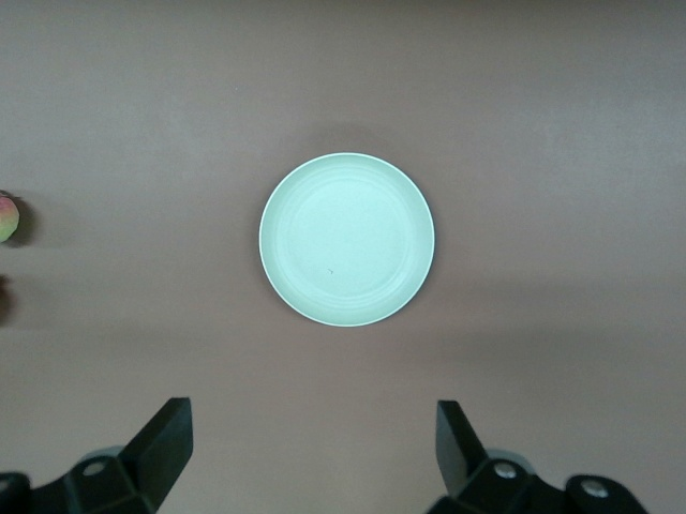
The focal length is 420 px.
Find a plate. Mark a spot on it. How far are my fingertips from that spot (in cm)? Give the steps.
Where the fingertips would meet: pixel (318, 409), depth ≈ 16.4 cm
Plate: pixel (346, 227), depth ≈ 55.7 cm
Ahead = object depth - fingertip depth = 55.7 - 16.4 = 39.3 cm
Right of the fingertips ≈ 1.2 cm
Down from the fingertips ≈ -10.1 cm
Distance = √(ahead² + right² + down²) = √(39.3² + 1.2² + (-10.1)²) = 40.6 cm
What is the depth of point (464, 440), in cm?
11.9
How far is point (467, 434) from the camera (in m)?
0.123
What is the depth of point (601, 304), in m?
0.564
